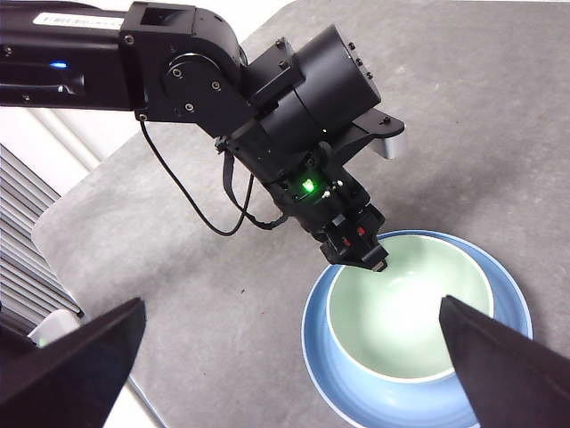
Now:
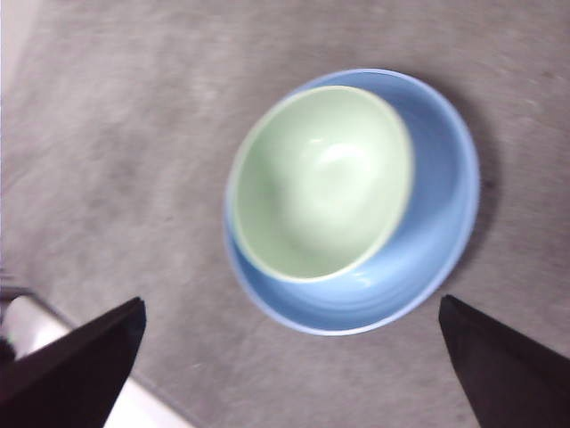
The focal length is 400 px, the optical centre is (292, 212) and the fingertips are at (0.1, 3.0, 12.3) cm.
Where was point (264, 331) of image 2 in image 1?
[306, 419]
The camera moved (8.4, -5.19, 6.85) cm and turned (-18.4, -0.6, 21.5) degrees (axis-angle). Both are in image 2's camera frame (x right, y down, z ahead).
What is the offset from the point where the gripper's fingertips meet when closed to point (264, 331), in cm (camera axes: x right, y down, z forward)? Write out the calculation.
Match in image 1: (306, 419)
Lens distortion: small
Without the rotation = (306, 419) rotated by (18.4, 0.6, -21.5) degrees = (354, 260)
Shift in x = 354 - 264 = 90 px
Pixels from centre = 354 - 292 = 62 px
Depth = (focal length * move right - pixels from centre * move ahead) / shift = (400 * 8.4 - 62 * 6.85) / 90 = (3360 - 424.7) / 90 = 2935.3 / 90 = 32.6 cm
Right of the camera = (x - centre x) * depth / focal length = (264 - 292) * 32.6 / 400 = -2.3 cm
Down from the camera = (y - centre y) * depth / focal length = (331 - 212) * 32.6 / 400 = 9.7 cm
Offset = (right, down, depth) - fingertips = (-2.3, 9.7, 32.6) - (0.1, 3.0, 12.3) = (-2.4, 6.7, 20.3) cm
Is that point where the fingertips would close? no
